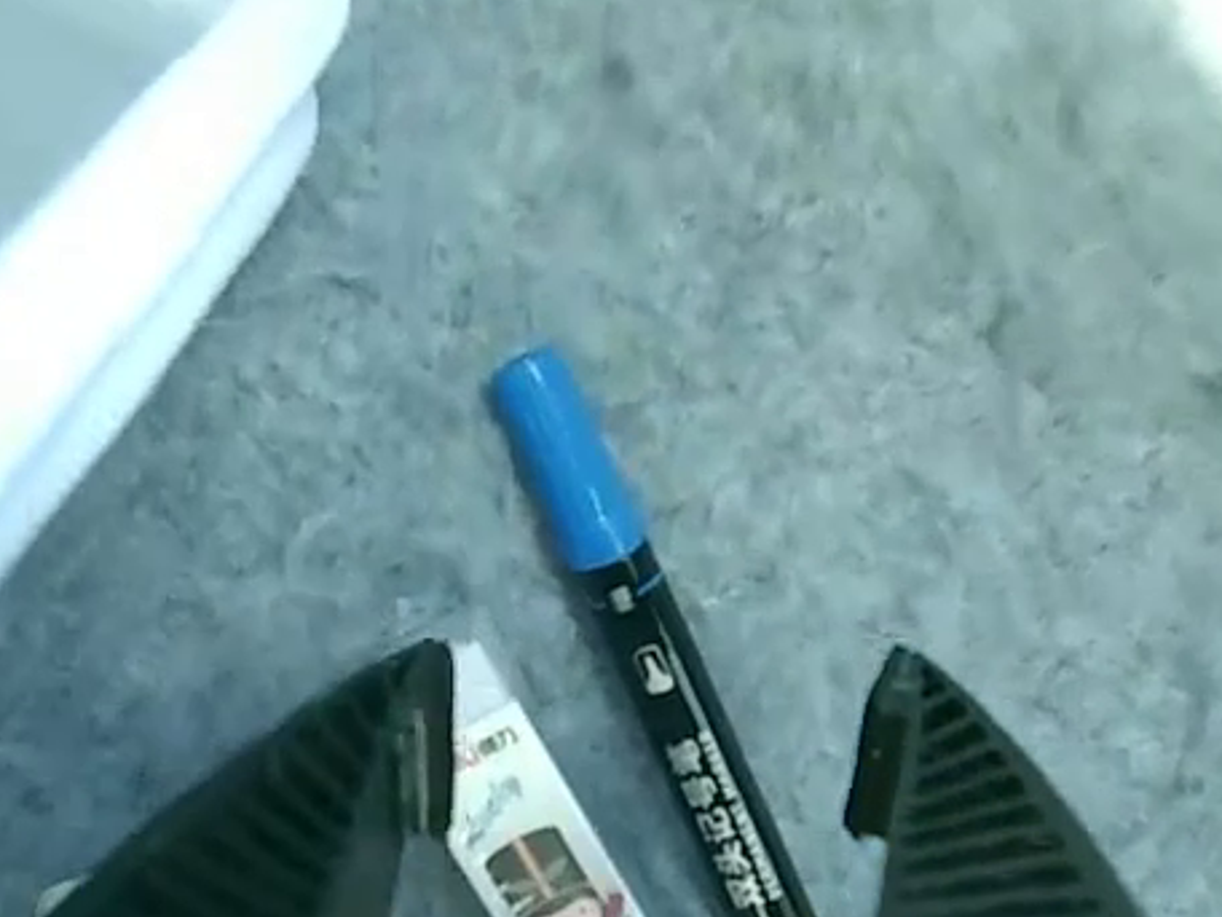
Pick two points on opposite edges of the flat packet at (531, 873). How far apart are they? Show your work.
Physical size ≈ 1.6 cm
Endpoints: (482, 903), (595, 835)
Size in pixels = √((595 - 482)² + (903 - 835)²) = 132 px
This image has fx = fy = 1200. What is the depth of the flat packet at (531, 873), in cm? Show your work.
Distance = focal length × physical size / size in pixels = 1200 × 1.6 / 132 = 14.5 cm
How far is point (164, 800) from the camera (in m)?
0.16
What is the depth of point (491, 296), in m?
0.14
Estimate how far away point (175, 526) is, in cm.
14.9
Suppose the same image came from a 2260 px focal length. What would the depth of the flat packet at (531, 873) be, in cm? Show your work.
Distance = focal length × physical size / size in pixels = 2260 × 1.6 / 132 = 27.4 cm
